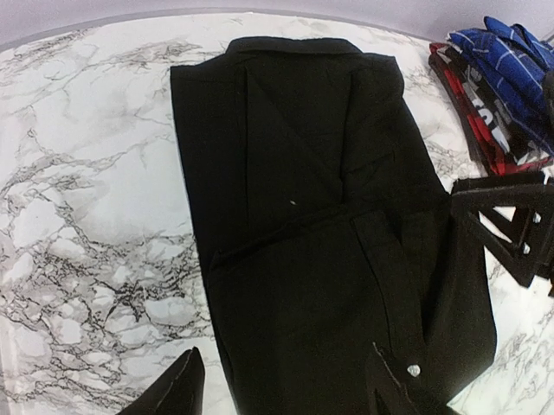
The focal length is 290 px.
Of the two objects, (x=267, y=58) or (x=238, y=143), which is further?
(x=267, y=58)

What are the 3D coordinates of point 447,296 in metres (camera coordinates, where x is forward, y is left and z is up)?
(0.242, -0.159, -0.079)

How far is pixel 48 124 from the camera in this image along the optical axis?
0.705ft

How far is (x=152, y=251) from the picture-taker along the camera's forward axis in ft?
0.703

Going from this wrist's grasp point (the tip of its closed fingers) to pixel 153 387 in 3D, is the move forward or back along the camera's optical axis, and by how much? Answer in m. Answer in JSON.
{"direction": "back", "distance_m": 0.028}

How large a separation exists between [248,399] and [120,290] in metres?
0.131

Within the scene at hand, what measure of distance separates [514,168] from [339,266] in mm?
280

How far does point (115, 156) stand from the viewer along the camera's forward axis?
0.740 ft

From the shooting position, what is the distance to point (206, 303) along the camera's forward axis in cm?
21.4

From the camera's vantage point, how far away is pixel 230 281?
8.41 inches

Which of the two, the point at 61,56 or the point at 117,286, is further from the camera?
the point at 61,56

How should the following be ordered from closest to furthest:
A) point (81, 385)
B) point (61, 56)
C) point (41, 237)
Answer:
1. point (81, 385)
2. point (41, 237)
3. point (61, 56)

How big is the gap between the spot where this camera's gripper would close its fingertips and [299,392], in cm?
14.3

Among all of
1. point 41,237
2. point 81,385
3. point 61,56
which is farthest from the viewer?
point 61,56

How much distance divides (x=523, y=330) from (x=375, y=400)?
381 mm

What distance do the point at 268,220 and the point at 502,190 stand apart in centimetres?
17.4

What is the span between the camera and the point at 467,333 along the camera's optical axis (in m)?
0.240

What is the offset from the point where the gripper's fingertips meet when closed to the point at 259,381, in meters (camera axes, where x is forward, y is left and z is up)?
(0.106, 0.019, -0.077)

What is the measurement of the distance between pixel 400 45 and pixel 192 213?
386mm

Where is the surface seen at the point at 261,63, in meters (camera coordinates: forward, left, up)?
(0.272, 0.021, 0.153)

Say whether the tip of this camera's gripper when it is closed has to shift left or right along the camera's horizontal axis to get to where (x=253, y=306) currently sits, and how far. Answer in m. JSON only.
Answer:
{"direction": "left", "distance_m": 0.023}

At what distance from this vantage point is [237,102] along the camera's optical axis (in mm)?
253

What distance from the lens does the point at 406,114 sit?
0.310 meters

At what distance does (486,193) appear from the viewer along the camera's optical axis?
6.39 inches

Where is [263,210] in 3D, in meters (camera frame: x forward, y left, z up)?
(0.232, 0.015, 0.002)

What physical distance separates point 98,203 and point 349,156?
228 millimetres

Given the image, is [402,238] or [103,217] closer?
[103,217]
